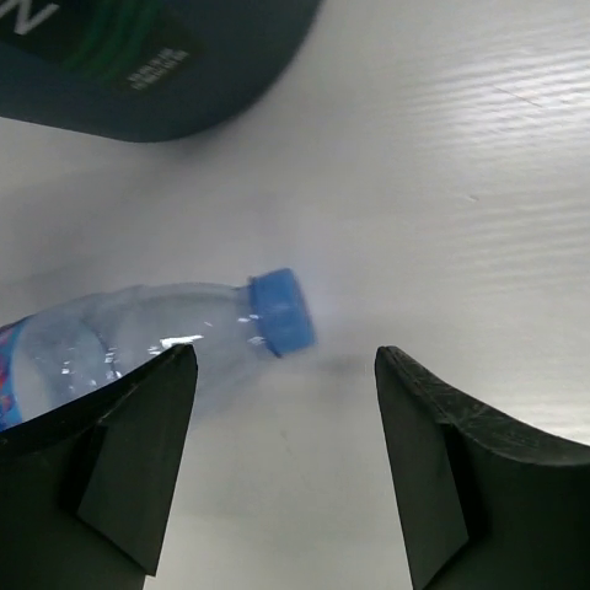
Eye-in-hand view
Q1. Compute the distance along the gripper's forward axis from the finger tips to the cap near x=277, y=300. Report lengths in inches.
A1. 1.2 in.

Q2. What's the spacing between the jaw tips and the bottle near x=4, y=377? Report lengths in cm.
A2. 10.1 cm.

